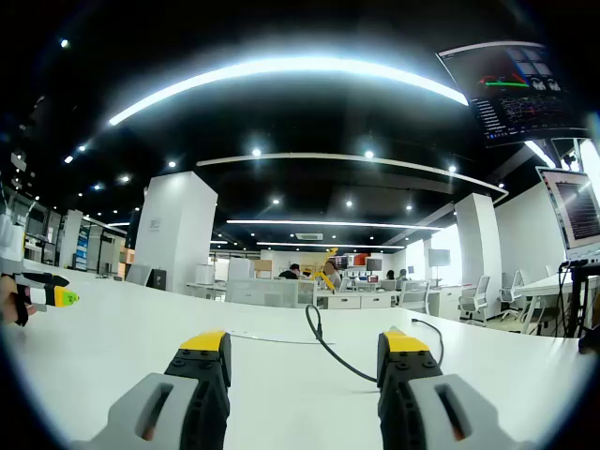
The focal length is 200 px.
Order the spot at <347, 389> and the spot at <348, 132> by distance to the camera: which is closest? Return JSON.
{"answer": "spot at <347, 389>"}
Estimate the distance from the camera to the spot at <281, 79>. [m] Return JSON.
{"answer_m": 1.66}
At what distance from the camera does the spot at <406, 302> appear? [m] Return JSON.
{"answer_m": 2.27}
